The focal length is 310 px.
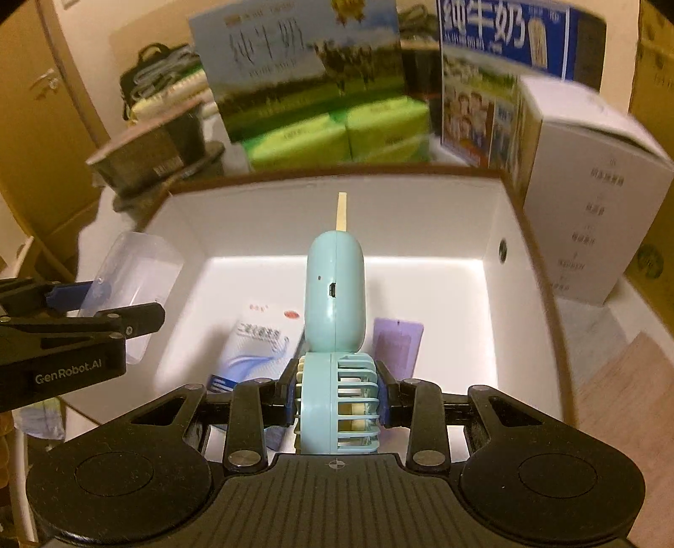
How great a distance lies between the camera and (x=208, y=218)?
1.069 ft

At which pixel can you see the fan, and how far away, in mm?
(335, 337), 130 mm

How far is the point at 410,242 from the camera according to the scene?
0.312 metres

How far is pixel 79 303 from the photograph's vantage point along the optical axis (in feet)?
0.545

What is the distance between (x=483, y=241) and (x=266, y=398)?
0.273m

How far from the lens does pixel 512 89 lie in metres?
0.280

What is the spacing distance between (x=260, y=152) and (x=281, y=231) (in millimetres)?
120

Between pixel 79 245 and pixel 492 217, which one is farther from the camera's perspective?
pixel 79 245

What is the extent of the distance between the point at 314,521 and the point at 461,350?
0.250 meters

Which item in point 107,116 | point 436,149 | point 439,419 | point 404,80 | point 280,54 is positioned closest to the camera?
point 439,419

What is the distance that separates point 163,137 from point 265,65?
170mm

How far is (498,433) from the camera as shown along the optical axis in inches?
2.40

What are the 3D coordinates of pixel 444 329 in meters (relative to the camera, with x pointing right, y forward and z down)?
(0.100, 0.277, 0.035)

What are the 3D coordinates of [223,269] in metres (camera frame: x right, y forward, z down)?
(-0.138, 0.369, -0.026)

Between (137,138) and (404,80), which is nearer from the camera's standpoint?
(137,138)

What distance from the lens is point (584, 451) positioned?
47mm

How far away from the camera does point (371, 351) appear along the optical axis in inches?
10.67

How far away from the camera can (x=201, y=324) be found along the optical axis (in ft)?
1.070
